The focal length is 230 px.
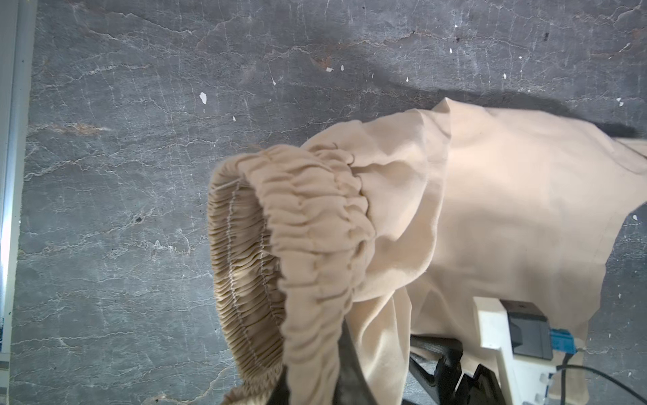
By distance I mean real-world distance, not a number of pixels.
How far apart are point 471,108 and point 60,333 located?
0.487 m

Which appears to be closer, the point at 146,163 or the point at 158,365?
the point at 146,163

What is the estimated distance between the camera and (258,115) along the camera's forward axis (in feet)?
0.767

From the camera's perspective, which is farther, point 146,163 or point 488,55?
point 488,55

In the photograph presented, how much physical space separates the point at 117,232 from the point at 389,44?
33.7 cm

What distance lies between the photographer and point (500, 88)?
262 mm

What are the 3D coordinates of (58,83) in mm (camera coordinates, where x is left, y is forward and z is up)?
(247, 210, 95)

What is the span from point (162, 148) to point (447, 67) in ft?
1.028

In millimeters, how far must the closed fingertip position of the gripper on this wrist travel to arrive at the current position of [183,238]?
207

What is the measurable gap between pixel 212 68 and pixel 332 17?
130mm

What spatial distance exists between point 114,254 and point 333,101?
0.272m

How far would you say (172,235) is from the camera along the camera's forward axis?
0.237m

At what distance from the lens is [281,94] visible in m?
0.234

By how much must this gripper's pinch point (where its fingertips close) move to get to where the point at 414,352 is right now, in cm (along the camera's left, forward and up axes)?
(-10.9, 17.5, -12.5)

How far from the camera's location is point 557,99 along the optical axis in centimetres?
27.3

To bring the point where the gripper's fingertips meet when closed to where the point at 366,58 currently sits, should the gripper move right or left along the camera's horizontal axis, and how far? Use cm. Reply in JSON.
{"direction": "right", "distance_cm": 4.6}

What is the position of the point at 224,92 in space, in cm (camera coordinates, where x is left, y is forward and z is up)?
(9.9, 22.7, 9.5)

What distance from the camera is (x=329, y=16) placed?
9.09 inches

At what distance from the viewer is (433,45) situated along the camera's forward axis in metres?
0.247

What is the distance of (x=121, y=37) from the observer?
0.212m

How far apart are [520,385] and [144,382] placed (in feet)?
1.183

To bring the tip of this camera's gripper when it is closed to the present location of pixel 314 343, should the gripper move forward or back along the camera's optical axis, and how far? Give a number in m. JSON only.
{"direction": "back", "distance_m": 0.029}

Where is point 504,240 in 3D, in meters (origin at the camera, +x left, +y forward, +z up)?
(-0.216, 0.270, -0.052)

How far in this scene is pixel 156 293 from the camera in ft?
0.795
